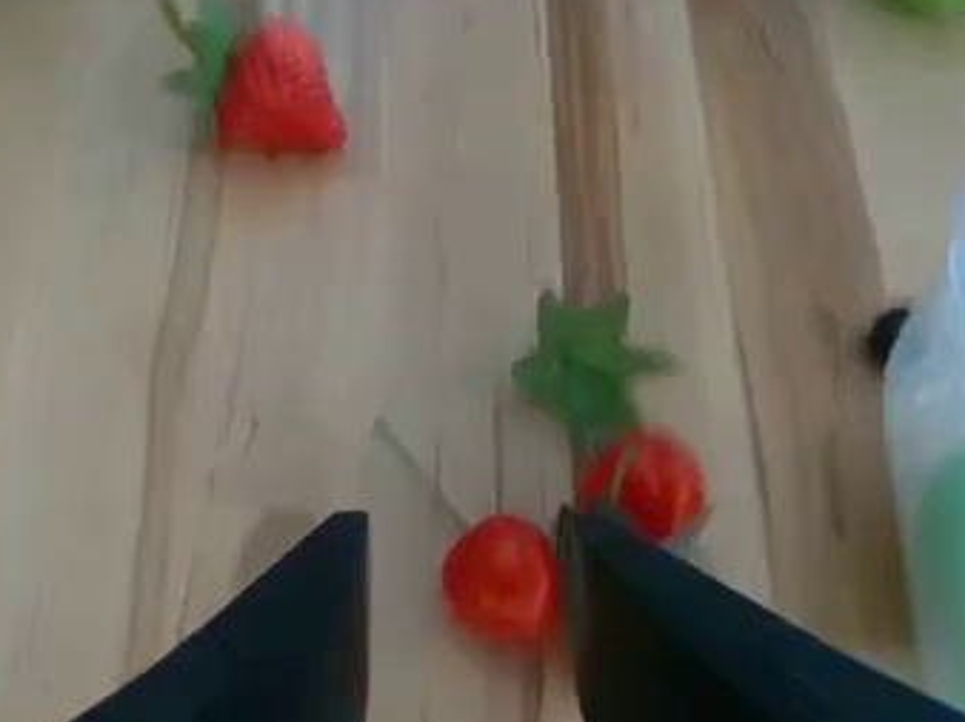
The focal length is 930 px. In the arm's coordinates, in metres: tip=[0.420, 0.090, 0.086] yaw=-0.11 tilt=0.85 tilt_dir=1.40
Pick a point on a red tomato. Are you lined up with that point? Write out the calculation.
Red tomato: pixel (498, 560)
Going straight down, the gripper lands at: (402, 696)
Error right in the image ≈ 0.017 m
Error up in the image ≈ 0.022 m
Image right, in the arm's axes = (cos(yaw), sin(yaw)) = (cos(-0.11), sin(-0.11)) = (0.994, -0.110)
Image up, in the arm's axes = (-sin(yaw), cos(yaw)) = (0.110, 0.994)
Move = error right × image right + error up × image up = 0.017 × (0.994, -0.110) + 0.022 × (0.110, 0.994) = (0.019, 0.020) m
Target = tip + move = (0.420, 0.090) + (0.019, 0.020) = (0.439, 0.110) m
Distance to move = √(0.019² + 0.020²) = 0.028 m
Lined up (within 0.02 m)? 0.028 ≥ 0.02, so no
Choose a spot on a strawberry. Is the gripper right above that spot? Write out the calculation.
Strawberry: pixel (255, 78)
Going straight down, the gripper lands at: (402, 696)
Error right in the image ≈ -0.037 m
Error up in the image ≈ 0.138 m
Image right, in the arm's axes = (cos(yaw), sin(yaw)) = (cos(-0.11), sin(-0.11)) = (0.994, -0.110)
Image up, in the arm's axes = (-sin(yaw), cos(yaw)) = (0.110, 0.994)
Move = error right × image right + error up × image up = -0.037 × (0.994, -0.110) + 0.138 × (0.110, 0.994) = (-0.022, 0.141) m
Target = tip + move = (0.420, 0.090) + (-0.022, 0.141) = (0.398, 0.231) m
Distance to move = √((-0.022)² + 0.141²) = 0.143 m
Lined up (within 0.02 m)? 0.143 ≥ 0.02, so no
